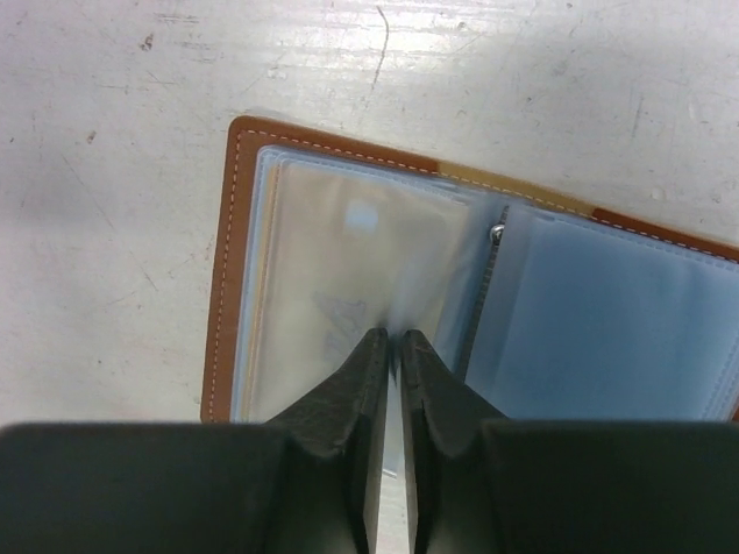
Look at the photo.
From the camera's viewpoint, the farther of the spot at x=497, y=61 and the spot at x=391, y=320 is the spot at x=391, y=320.
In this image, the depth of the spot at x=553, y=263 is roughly 0.14 m.
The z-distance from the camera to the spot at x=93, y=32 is 0.14 m.
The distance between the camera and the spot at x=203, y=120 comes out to 0.15 m.
